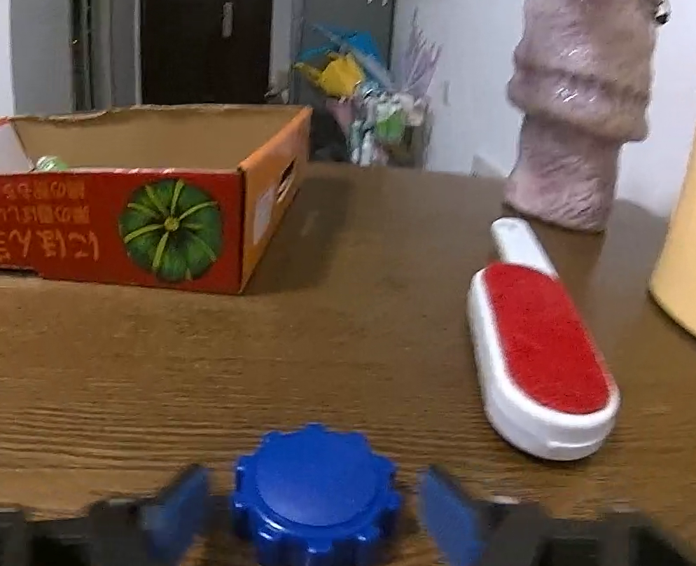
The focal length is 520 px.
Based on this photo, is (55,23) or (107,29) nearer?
(55,23)

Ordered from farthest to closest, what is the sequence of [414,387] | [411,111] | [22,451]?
1. [411,111]
2. [414,387]
3. [22,451]

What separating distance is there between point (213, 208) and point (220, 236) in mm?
16

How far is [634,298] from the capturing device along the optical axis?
335mm

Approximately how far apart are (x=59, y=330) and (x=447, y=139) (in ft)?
5.384

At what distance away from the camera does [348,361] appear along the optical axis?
0.778 feet

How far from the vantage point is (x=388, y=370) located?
9.21 inches

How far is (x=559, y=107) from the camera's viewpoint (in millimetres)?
397

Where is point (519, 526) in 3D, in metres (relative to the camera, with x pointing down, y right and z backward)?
(0.041, 0.031, -0.080)

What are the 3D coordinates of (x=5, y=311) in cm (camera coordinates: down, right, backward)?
(1.0, -19.2, -24.9)

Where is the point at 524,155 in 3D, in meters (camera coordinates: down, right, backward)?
(-0.122, 0.164, -0.460)

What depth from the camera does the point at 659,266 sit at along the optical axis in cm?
34.3

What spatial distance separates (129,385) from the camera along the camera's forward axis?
0.207m

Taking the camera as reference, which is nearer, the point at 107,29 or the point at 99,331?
the point at 99,331

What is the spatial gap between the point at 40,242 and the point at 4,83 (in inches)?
104.94

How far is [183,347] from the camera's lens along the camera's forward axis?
234 mm

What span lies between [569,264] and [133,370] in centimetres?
31.2

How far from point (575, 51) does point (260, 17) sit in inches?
174.80

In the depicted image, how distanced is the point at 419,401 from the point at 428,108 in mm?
1887

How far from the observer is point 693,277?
29.4cm

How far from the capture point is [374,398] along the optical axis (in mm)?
215

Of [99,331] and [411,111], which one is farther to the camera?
[411,111]

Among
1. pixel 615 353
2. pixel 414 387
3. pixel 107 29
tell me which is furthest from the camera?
pixel 107 29
